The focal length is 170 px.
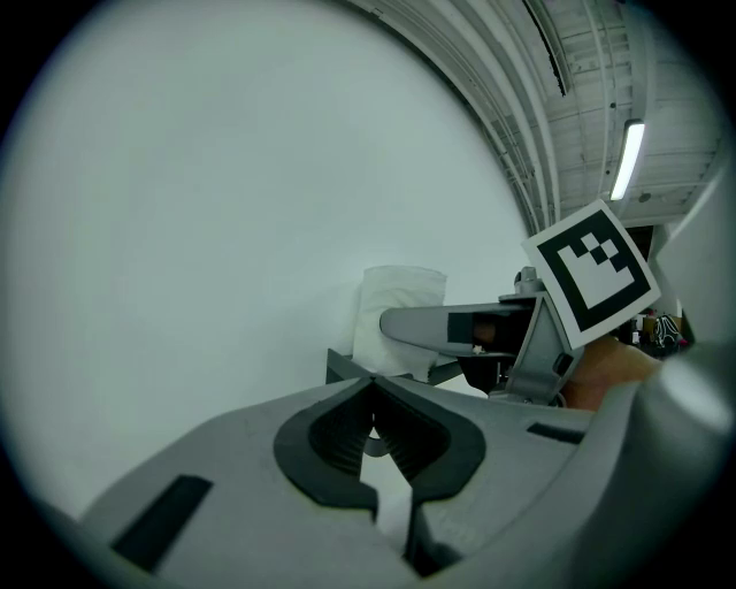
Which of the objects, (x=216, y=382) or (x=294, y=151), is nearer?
(x=216, y=382)

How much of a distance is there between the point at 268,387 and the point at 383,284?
0.514 feet

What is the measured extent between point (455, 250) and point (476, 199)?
13.39 inches

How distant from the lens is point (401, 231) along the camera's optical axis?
0.276 meters

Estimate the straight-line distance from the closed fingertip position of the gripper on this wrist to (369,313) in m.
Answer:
0.058

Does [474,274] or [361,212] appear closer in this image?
[361,212]

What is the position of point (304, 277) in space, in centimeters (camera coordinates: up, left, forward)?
(1.7, 7.1, 18.2)

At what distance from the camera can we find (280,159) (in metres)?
0.162

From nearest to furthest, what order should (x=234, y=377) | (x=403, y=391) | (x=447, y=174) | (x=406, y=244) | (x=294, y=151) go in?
(x=403, y=391) → (x=234, y=377) → (x=294, y=151) → (x=406, y=244) → (x=447, y=174)

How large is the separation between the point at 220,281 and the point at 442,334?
0.625ft

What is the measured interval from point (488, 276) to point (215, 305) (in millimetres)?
693

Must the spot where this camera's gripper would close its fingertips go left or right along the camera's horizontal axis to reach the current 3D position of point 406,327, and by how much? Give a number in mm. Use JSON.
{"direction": "right", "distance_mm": 20}

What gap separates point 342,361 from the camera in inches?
6.55

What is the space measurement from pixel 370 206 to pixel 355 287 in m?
0.123

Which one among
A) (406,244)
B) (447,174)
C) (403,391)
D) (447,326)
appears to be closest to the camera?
(403,391)

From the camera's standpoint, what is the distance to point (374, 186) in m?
0.245

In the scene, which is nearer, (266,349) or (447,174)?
(266,349)

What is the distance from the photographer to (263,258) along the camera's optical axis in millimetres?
157

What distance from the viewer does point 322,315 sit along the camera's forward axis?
7.61 inches

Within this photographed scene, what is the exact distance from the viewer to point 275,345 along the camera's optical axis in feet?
0.527

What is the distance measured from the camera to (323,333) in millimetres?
193

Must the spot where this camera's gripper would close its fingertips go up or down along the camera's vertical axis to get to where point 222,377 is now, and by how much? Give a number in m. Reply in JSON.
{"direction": "down", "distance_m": 0.027}

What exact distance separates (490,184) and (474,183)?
344 mm

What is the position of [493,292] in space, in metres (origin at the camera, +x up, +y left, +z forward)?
(0.004, -0.469, 0.571)

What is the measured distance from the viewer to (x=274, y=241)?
16.3cm

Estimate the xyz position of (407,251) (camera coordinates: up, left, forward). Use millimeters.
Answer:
(71, -64, 282)

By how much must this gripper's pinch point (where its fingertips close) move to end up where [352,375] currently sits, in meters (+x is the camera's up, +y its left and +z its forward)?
(-0.021, 0.023, 0.038)
